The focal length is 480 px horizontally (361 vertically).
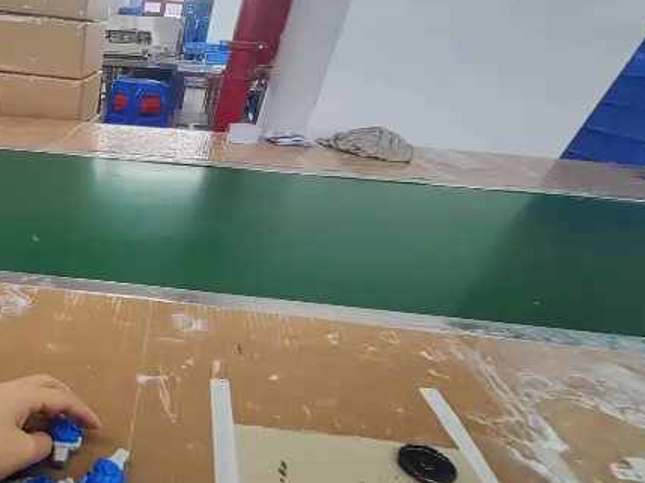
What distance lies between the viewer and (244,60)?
1924 mm

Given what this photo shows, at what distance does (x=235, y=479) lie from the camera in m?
0.333

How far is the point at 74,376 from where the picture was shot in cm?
36.0

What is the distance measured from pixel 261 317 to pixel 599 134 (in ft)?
5.934

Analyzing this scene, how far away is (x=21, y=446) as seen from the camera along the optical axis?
230mm

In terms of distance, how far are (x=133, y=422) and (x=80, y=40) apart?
4.733ft

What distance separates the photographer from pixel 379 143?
1.393 metres

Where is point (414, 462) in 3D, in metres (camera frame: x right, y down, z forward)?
(0.056, 0.204, 0.401)

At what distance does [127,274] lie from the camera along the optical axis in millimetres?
1285

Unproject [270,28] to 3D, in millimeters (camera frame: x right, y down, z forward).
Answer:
(-184, -1080, 1909)

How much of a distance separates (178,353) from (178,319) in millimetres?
58

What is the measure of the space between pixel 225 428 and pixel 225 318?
0.157 metres

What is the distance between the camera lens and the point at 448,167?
1498 mm

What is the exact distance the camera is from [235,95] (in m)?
1.985

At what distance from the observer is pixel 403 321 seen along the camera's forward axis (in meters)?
0.601

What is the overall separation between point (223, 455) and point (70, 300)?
23.9 cm

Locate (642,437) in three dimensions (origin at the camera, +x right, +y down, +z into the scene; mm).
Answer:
(228, 205, 528)
